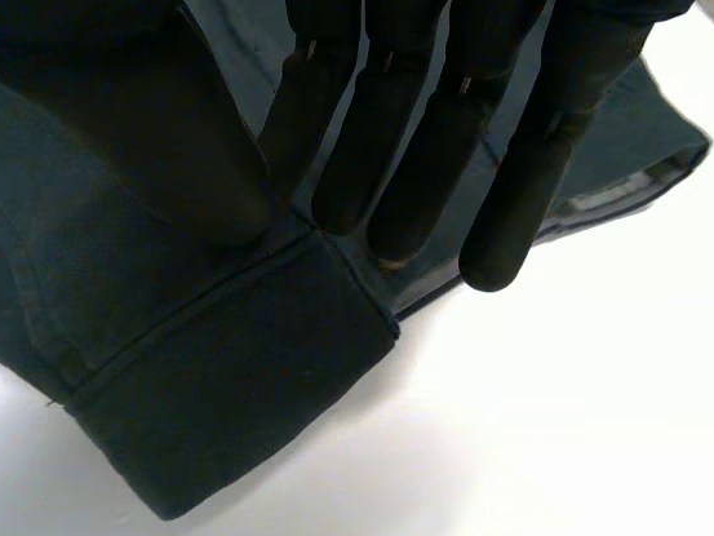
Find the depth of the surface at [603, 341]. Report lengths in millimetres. 273 millimetres
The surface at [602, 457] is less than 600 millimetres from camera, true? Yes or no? Yes
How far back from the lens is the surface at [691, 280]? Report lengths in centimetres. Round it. 33 centimetres
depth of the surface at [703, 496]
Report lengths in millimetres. 250 millimetres
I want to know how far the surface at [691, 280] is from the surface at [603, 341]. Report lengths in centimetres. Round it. 11 centimetres
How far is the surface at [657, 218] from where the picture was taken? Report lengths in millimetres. 348 millimetres
